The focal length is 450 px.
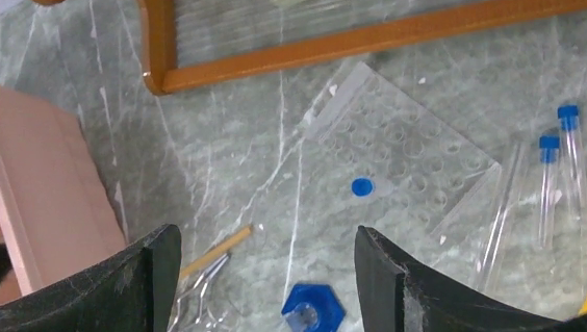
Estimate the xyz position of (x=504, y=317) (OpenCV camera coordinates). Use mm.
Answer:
(34, 24, 72)

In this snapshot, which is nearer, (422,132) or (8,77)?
(422,132)

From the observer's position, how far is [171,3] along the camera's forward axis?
47.7cm

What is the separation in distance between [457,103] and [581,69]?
3.45 inches

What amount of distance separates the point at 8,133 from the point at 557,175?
0.454 metres

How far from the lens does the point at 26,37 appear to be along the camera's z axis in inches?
22.53

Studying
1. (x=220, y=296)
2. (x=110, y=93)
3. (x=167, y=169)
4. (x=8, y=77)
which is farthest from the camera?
(x=8, y=77)

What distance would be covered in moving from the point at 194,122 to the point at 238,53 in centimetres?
8.3

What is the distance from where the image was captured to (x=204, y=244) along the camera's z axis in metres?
0.445

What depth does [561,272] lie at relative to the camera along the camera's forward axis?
327mm

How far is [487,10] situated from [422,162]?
0.404 feet

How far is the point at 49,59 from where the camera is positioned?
0.552m

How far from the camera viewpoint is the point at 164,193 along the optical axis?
0.469 meters

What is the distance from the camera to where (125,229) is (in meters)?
0.485

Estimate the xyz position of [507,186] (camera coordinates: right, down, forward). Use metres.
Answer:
(0.162, 0.016, 0.345)

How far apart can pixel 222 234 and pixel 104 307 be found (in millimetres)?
355

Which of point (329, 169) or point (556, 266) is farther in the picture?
point (329, 169)

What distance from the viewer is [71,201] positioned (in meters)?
0.428

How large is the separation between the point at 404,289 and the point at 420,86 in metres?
0.313

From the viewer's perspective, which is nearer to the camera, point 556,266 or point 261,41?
point 556,266

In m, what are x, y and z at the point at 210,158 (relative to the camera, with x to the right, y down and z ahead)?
(-0.083, -0.007, 0.450)

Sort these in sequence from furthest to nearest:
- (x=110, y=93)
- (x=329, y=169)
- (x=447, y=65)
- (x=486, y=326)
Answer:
1. (x=110, y=93)
2. (x=329, y=169)
3. (x=447, y=65)
4. (x=486, y=326)

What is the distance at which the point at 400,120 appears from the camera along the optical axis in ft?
1.241
